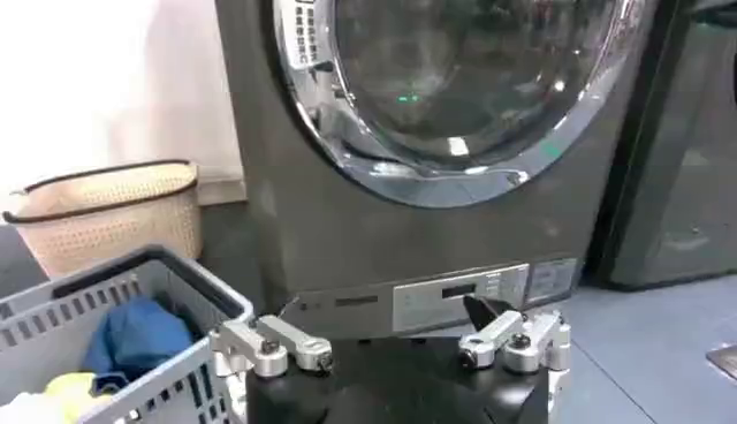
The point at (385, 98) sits 57.3cm from the camera.
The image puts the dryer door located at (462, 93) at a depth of 60.9cm.
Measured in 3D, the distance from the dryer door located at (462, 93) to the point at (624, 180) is 45.3cm.
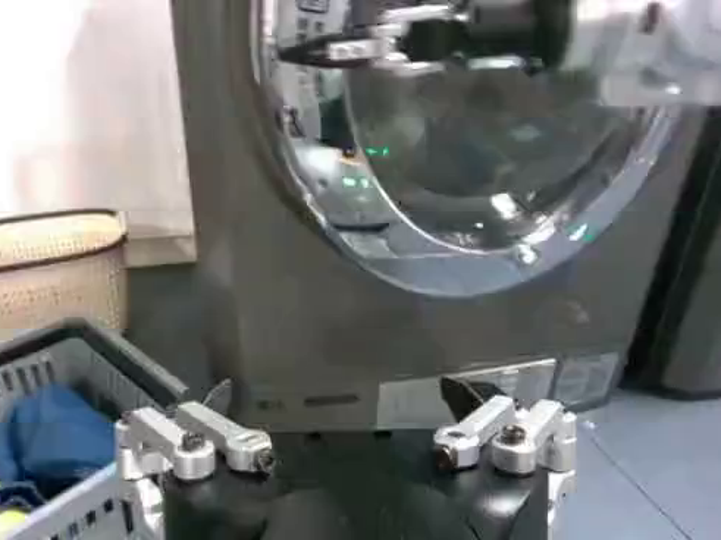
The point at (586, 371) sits 80.0cm from the camera.
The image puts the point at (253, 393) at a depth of 62.2cm.
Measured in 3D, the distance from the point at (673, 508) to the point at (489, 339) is 32.2cm.
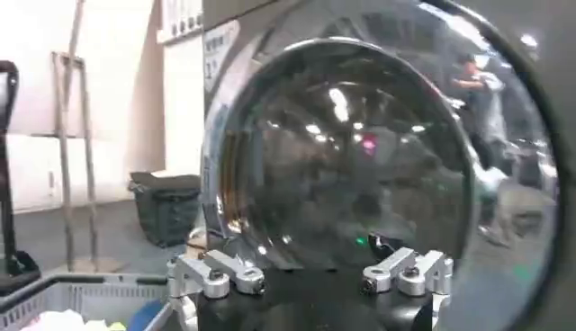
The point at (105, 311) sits 83.4cm from the camera.
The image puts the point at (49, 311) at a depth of 80.9cm.
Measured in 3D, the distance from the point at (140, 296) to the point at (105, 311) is 11.0cm.
